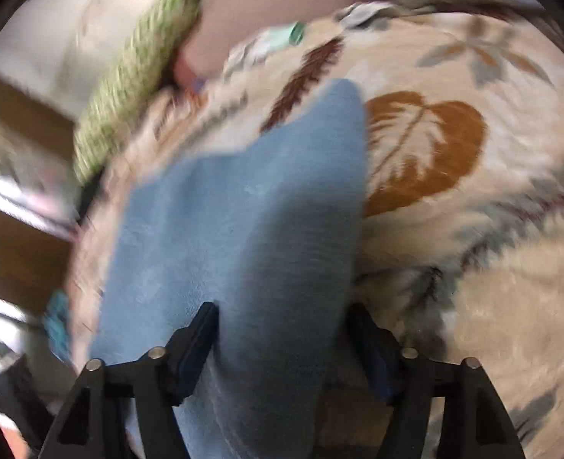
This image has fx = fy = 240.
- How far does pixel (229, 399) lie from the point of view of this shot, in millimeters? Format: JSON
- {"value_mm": 86}
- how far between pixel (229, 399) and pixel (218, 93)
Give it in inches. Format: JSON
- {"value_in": 17.5}
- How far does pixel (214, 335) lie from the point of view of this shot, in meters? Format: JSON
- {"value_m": 0.102}
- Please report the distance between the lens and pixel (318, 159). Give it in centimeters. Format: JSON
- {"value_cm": 12.6}
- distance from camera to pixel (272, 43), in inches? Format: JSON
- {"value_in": 12.5}
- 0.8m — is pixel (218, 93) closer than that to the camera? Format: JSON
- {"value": true}
